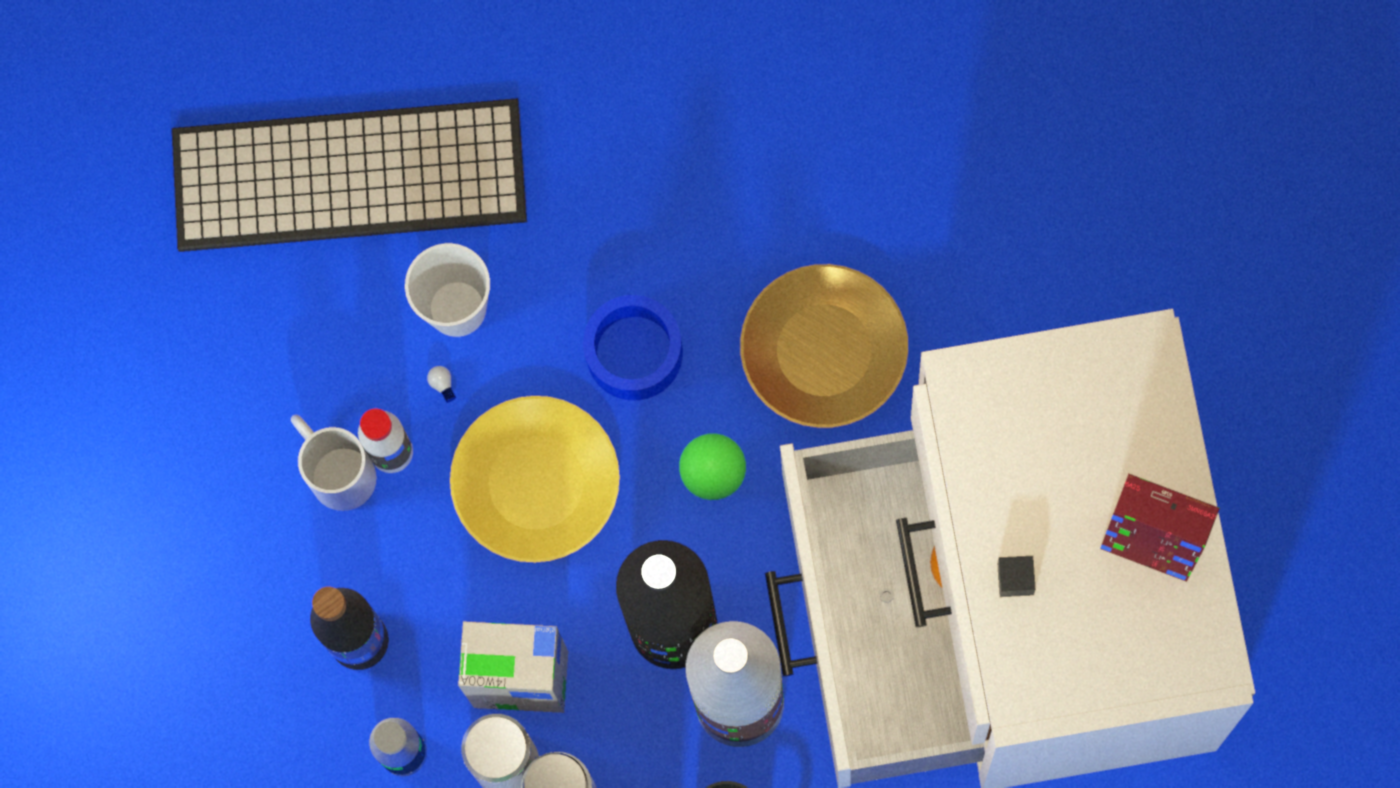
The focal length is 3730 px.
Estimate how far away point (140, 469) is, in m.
3.771
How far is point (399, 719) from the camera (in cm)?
361.8
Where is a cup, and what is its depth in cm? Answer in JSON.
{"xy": [449, 288], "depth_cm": 379.6}
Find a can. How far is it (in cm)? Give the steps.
Position in the image: (498, 751)
Opposite edges: (472, 774), (525, 732)
Size in the image = √((525 - 472)² + (774 - 732)²) = 68 px
Physical size ≈ 6.5 cm
Distance from the camera = focal length · physical size / size in the image = 3730 · 6.5 / 68 = 356.5 cm
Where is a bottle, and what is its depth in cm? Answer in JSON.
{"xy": [385, 440], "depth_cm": 365.1}
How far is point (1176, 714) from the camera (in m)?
3.337
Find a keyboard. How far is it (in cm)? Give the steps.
Position in the image: (348, 175)
Opposite edges: (174, 190), (522, 160)
Size in the image = √((522 - 174)² + (190 - 160)²) = 349 px
Physical size ≈ 35.7 cm
Distance from the camera = focal length · physical size / size in the image = 3730 · 35.7 / 349 = 381.6 cm
